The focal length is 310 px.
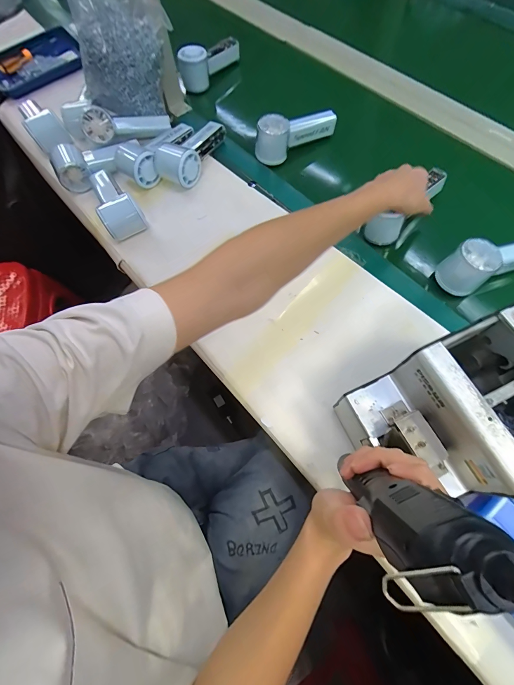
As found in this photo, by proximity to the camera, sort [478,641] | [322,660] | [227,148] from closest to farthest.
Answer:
[478,641], [227,148], [322,660]

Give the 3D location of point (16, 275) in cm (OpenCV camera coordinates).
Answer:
(-65.2, -18.0, 84.5)

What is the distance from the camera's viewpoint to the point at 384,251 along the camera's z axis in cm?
50.6

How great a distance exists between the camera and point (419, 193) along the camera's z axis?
41.6 cm

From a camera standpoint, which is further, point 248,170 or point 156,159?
point 248,170

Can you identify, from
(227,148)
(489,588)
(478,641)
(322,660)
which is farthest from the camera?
(322,660)

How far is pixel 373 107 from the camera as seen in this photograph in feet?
2.93

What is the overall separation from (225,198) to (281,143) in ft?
0.44

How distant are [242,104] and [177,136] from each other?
0.32 meters

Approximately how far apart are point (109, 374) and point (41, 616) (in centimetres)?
15.6

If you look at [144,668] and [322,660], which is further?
[322,660]

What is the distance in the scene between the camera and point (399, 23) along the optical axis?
87.2cm

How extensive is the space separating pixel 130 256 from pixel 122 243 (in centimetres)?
2.3

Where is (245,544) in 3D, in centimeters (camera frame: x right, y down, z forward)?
(-1.6, 27.7, 42.9)

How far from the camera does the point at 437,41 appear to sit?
0.84m

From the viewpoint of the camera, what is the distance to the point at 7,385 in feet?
0.61

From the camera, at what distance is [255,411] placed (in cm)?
40.0

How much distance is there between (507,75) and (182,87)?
36.27 inches

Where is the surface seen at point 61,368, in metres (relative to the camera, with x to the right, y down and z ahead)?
(-0.126, 0.017, 0.201)

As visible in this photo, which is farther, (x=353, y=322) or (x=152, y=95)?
(x=152, y=95)

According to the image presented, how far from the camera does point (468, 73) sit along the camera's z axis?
0.91 meters

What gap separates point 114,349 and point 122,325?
0.02 meters

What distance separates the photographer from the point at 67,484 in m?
0.22
